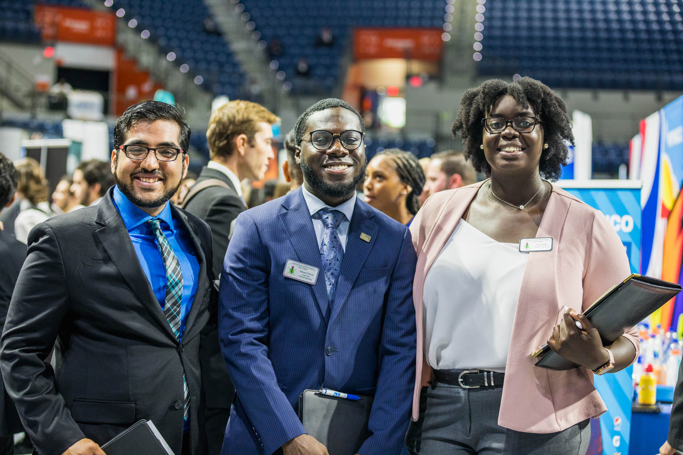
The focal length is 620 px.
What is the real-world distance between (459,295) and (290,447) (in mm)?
677

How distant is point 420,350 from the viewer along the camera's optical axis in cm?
192

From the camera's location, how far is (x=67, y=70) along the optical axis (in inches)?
650

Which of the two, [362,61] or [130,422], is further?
[362,61]

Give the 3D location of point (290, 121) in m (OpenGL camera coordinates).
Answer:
(-1.04, 2.16, -12.59)

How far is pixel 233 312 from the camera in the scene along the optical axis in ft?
6.10

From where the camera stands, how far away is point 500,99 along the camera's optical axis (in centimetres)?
203

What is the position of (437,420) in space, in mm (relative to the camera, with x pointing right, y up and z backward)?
(291, -587, -1886)

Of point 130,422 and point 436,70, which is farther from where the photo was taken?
point 436,70

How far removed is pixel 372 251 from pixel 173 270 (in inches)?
24.5

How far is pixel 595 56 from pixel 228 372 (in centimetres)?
1448

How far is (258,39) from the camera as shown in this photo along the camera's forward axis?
16.4m

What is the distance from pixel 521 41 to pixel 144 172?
14.6m

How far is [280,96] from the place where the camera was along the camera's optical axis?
13.8 metres

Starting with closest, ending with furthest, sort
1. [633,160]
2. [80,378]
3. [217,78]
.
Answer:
[80,378] < [633,160] < [217,78]

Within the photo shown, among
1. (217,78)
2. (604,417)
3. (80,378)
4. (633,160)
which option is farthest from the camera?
(217,78)

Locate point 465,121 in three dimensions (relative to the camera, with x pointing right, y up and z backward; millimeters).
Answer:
(437, 375, -2184)

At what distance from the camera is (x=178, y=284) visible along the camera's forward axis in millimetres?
1928

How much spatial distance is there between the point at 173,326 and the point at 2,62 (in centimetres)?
1542

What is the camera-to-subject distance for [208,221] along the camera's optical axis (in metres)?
2.68

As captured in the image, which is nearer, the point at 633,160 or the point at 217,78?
the point at 633,160

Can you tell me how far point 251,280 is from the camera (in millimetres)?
1882

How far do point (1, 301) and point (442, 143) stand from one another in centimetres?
1091
